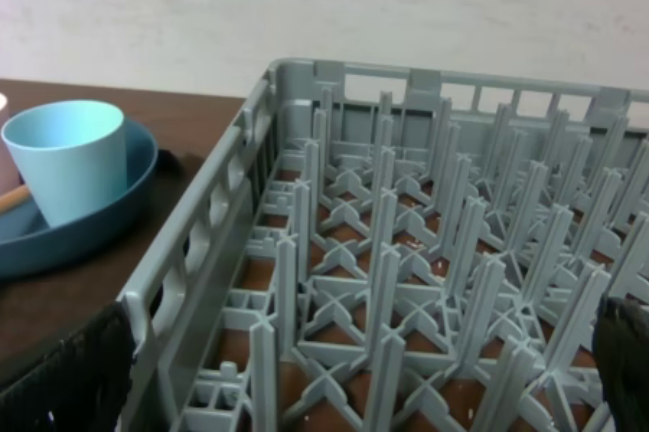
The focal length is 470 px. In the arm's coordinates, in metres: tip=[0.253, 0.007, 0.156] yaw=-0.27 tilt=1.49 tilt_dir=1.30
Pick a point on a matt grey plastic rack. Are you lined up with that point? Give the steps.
Matt grey plastic rack: pixel (330, 303)
Where the gripper would land if lowered straight down: below the picture
Error right in the picture ≈ -0.007 m
Error up in the picture ≈ 0.146 m
Picture right, in the arm's axes = (cos(yaw), sin(yaw)) = (cos(-0.27), sin(-0.27)) = (0.964, -0.267)
Picture up, in the arm's axes = (-sin(yaw), cos(yaw)) = (0.267, 0.964)
Move = error right × picture right + error up × picture up = -0.007 × (0.964, -0.267) + 0.146 × (0.267, 0.964) = (0.032, 0.143) m
New position = tip + move = (0.253, 0.007) + (0.032, 0.143) = (0.285, 0.150) m
Length of the move = √(0.032² + 0.143²) = 0.147 m
Lined up (within 0.02 m)? 0.147 ≥ 0.02, so no
